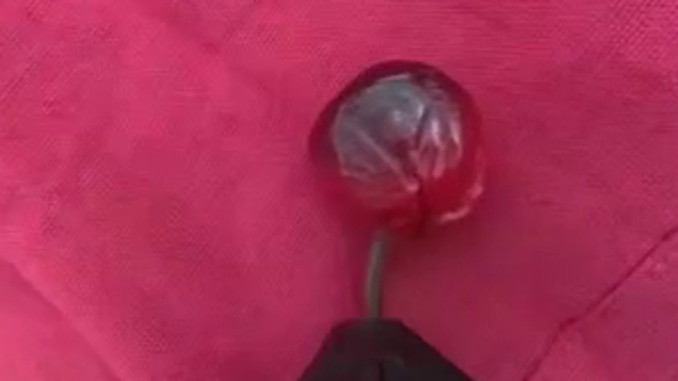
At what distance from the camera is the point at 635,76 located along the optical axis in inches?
3.61

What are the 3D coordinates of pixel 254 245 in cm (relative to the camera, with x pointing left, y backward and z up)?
(1.2, -10.0, -0.8)

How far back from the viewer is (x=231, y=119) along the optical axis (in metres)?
0.102

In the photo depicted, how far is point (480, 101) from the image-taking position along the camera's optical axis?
0.319ft

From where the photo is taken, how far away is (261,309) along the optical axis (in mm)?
101

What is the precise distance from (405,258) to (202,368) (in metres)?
0.033

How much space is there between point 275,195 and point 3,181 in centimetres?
4.1

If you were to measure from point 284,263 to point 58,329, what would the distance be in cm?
3.9

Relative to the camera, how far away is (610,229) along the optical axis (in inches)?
3.69

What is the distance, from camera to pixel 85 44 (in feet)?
0.344

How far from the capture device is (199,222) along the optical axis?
0.340 ft

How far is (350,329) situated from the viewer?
10.0 centimetres

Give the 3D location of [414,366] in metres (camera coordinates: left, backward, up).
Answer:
(-0.009, -0.087, -0.021)
